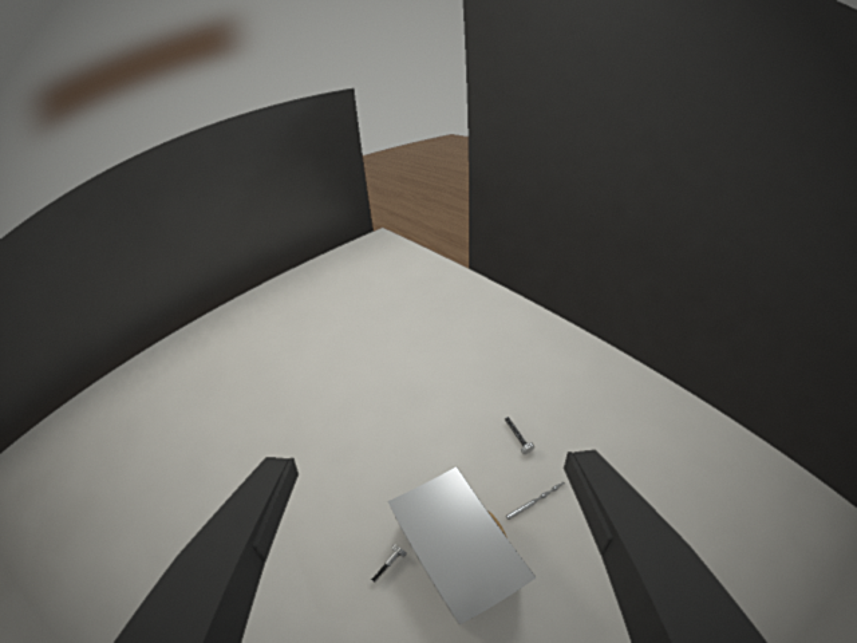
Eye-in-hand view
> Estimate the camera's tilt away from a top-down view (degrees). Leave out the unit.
50
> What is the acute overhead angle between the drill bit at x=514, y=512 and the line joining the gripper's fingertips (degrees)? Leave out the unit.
25
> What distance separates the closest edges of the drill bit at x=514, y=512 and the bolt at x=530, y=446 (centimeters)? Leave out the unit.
3.7
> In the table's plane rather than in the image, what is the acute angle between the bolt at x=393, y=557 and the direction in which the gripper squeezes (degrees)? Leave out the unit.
53
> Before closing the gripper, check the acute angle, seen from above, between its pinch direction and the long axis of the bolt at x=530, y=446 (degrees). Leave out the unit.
68
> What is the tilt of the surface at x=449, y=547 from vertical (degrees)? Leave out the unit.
90
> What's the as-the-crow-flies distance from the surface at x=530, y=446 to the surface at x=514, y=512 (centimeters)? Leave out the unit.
5.7
